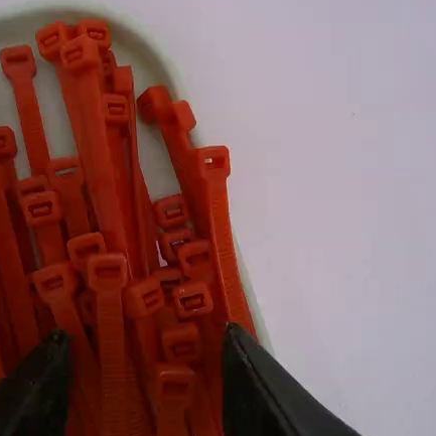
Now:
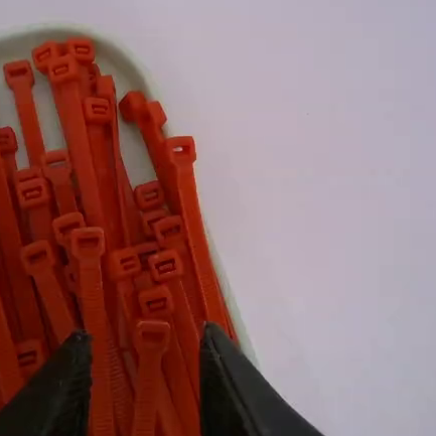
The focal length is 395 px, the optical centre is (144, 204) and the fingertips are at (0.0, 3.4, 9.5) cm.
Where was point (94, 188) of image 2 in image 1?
[112, 204]
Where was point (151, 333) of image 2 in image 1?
[173, 384]
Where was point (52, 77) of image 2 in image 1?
[65, 64]
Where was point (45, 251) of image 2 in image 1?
[61, 276]
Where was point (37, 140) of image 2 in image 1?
[41, 142]
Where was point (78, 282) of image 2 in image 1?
[94, 319]
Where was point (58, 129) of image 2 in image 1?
[67, 130]
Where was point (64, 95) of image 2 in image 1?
[76, 88]
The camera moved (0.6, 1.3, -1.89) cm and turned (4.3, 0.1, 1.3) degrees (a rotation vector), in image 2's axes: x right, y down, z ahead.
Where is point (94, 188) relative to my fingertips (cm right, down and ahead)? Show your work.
Same point in image 1: (112, 204)
Lens distortion: small
Corrected for the turn = (112, 204) rotated by (-4.3, -0.1, -1.3) degrees = (112, 234)
Parallax in y = 234 − 188 = 46 px
Pixels from centre = 234 − 204 = 30 px
Depth = (focal length × move down − pixels from centre × move ahead) ÷ parallax = (395 × 1.3 − 30 × (-1.89)) ÷ 46 = (513.5 − (-56.7)) ÷ 46 = 570.2 ÷ 46 = 12.4 cm
Right of the camera = (x − centre x) × depth ÷ focal length = (94 − 144) × 12.4 ÷ 395 = -1.6 cm
Down from the camera = (y − centre y) × depth ÷ focal length = (188 − 204) × 12.4 ÷ 395 = -0.5 cm
From the fingertips = (right, down, depth) − fingertips = (-1.6, -0.5, 12.4) − (0.0, 3.4, 9.5) = (-1.6, -3.9, 2.9) cm
Is that point where the fingertips would close? no
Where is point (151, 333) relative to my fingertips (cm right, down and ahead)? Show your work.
Same point in image 1: (173, 384)
Lens distortion: small
Corrected for the turn = (173, 384) rotated by (-4.3, -0.1, -1.3) degrees = (178, 420)
Parallax in y = 420 − 333 = 87 px
Pixels from centre = 420 − 204 = 216 px
Depth = (focal length × move down − pixels from centre × move ahead) ÷ parallax = (395 × 1.3 − 216 × (-1.89)) ÷ 87 = (513.5 − (-408.24)) ÷ 87 = 921.74 ÷ 87 = 10.6 cm
Right of the camera = (x − centre x) × depth ÷ focal length = (151 − 144) × 10.6 ÷ 395 = 0.2 cm
Down from the camera = (y − centre y) × depth ÷ focal length = (333 − 204) × 10.6 ÷ 395 = 3.5 cm
From the fingertips = (right, down, depth) − fingertips = (0.2, 3.5, 10.6) − (0.0, 3.4, 9.5) = (0.2, 0.1, 1.1) cm
Is that point where the fingertips would close? maybe
